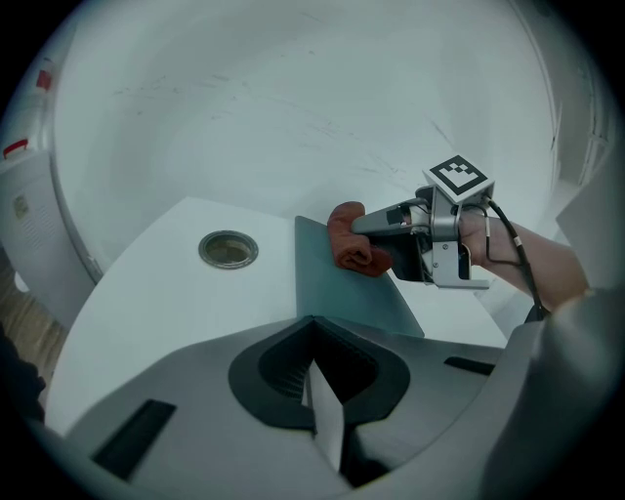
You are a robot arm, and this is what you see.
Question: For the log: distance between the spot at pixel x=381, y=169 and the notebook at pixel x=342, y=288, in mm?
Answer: 254

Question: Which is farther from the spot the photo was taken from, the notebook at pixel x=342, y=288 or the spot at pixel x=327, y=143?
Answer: spot at pixel x=327, y=143

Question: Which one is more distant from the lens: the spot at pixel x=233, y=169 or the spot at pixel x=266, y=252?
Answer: spot at pixel x=233, y=169

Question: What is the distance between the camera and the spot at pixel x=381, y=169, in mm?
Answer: 263

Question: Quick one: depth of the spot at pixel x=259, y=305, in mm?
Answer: 125

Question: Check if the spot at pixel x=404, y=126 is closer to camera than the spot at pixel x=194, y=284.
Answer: No

